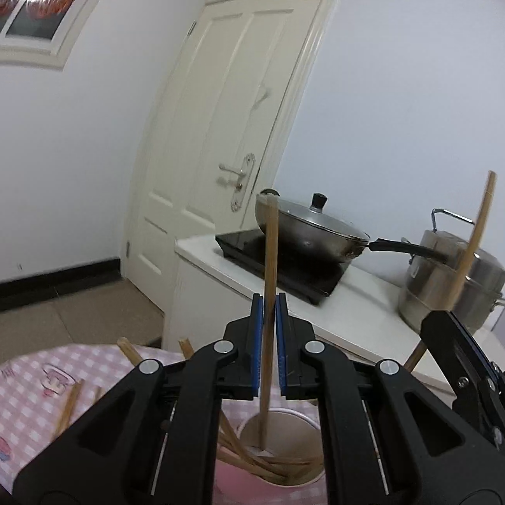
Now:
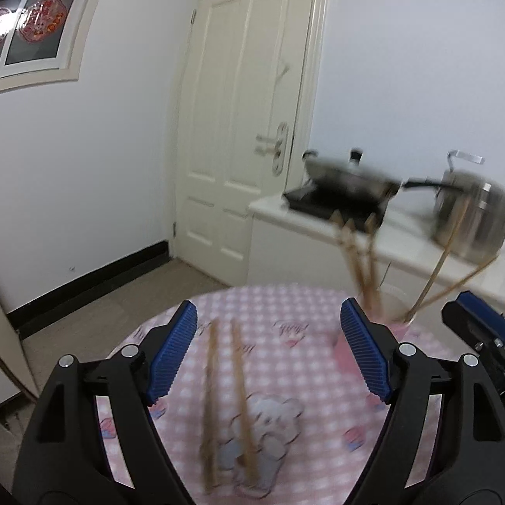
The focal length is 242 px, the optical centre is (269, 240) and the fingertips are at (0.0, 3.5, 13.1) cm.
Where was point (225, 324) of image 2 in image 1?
[90, 389]
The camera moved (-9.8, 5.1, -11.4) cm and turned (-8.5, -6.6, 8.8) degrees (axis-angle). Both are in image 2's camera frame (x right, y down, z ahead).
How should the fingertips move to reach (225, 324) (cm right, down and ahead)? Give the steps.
Same point in image 1: (90, 389)
Lens distortion: too large to triangulate
Depth by eye ≈ 35.2 cm
Right of the camera ≈ -6.8 cm
Down from the camera ≈ 12.9 cm
From the fingertips = (right, down, depth) - fingertips = (-6.8, 12.9, 35.2) - (0.0, 3.5, 13.1) = (-6.8, 9.4, 22.1) cm
Between the fingers? no
